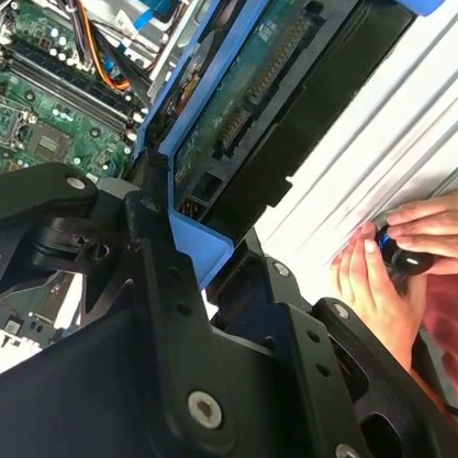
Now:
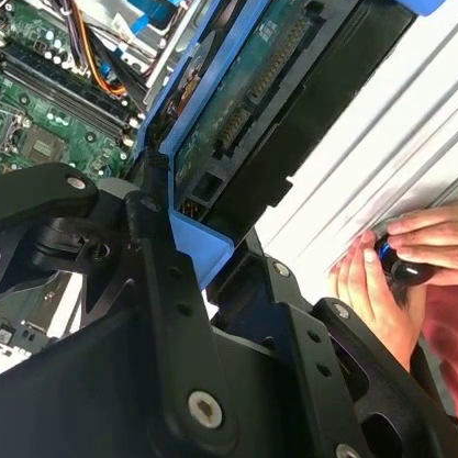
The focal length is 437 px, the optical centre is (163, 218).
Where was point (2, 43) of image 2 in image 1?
[8, 40]
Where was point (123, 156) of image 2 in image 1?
[127, 150]
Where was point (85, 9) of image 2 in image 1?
[89, 7]
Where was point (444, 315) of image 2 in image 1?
[445, 306]
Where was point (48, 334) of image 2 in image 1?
[55, 326]
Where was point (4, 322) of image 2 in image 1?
[13, 313]
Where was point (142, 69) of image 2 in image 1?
[144, 65]
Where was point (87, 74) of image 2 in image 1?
[91, 70]
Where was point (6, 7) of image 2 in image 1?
[11, 5]
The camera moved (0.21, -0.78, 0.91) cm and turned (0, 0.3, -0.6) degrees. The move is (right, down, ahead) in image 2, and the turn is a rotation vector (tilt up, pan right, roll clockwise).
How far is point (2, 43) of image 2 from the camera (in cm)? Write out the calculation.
Same point in image 1: (8, 40)
Lens distortion: small
Corrected for the turn = (8, 40) rotated by (0, -0.3, 0.6) degrees = (7, 38)
Parallax in x = 7 - 2 = 5 px, too small to triangulate
Depth ≈ 39.2 cm
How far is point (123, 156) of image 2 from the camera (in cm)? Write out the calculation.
Same point in image 1: (127, 150)
Lens distortion: small
Corrected for the turn = (127, 150) rotated by (0, -0.3, 0.6) degrees = (125, 150)
Parallax in y = 150 - 156 = -6 px, too small to triangulate
Depth ≈ 45.6 cm
